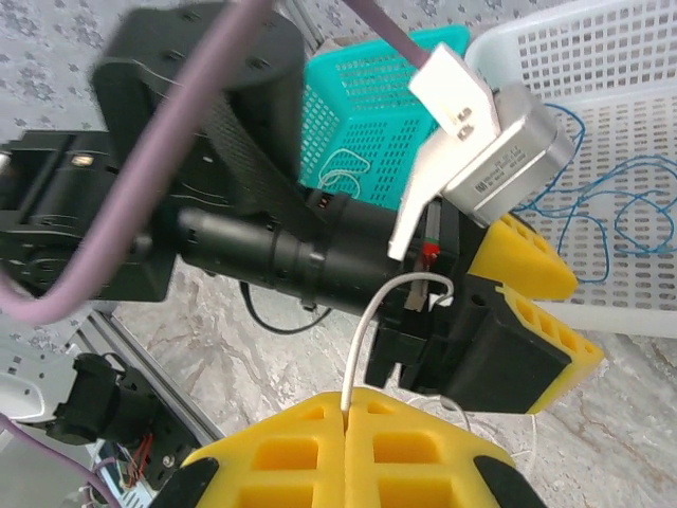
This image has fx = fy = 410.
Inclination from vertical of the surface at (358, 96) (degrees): 13°
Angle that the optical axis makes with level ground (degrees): 46°
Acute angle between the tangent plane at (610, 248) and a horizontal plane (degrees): 2°
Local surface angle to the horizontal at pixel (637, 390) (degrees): 0°
